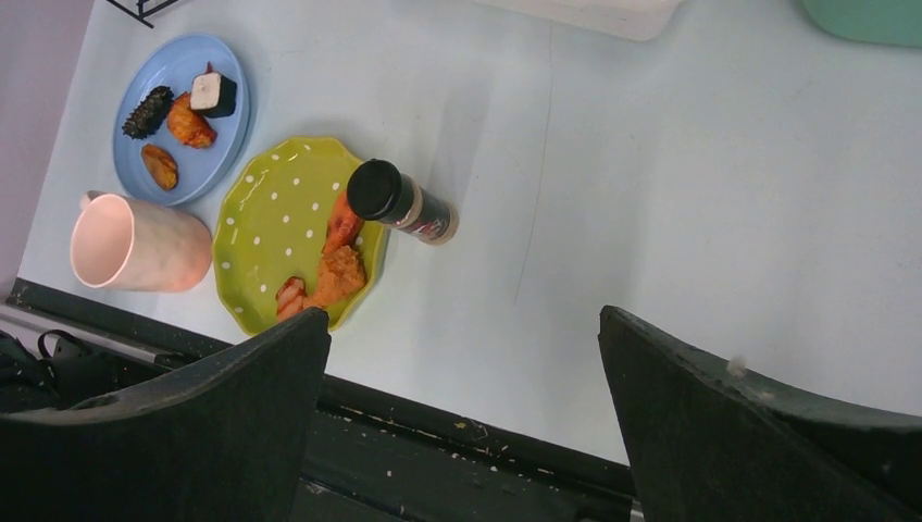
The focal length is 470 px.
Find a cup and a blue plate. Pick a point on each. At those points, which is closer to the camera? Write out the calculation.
Cup: at (139, 241), depth ≈ 41.4 cm
Blue plate: at (181, 59), depth ≈ 53.6 cm
Comparison: 41.4 < 53.6
Answer: cup
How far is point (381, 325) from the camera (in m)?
0.409
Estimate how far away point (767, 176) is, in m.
0.317
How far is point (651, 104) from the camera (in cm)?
35.2
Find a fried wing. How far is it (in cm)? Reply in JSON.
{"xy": [190, 129], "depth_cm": 49.3}
